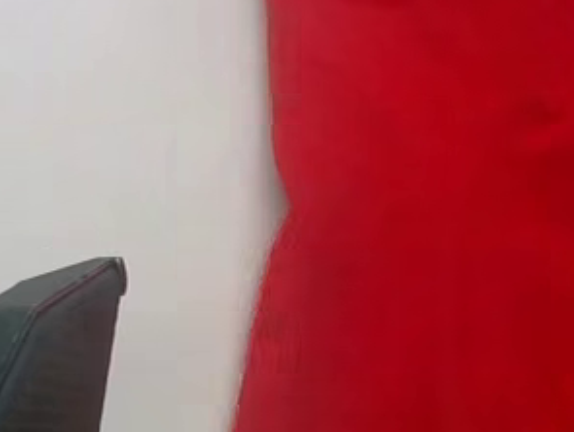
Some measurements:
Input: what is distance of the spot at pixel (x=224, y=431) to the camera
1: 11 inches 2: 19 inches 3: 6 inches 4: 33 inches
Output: 3
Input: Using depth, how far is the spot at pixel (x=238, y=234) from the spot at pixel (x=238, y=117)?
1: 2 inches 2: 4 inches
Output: 1
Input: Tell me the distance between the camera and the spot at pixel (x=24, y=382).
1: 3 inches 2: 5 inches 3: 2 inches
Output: 1
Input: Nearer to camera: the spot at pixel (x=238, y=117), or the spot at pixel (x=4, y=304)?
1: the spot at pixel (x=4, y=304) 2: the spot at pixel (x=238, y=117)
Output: 1
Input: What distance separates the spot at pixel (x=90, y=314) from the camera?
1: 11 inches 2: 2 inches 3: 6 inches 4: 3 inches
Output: 4
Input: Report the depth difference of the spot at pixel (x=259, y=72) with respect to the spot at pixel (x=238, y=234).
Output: 2 inches
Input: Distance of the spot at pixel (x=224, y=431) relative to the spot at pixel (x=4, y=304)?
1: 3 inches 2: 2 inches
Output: 1
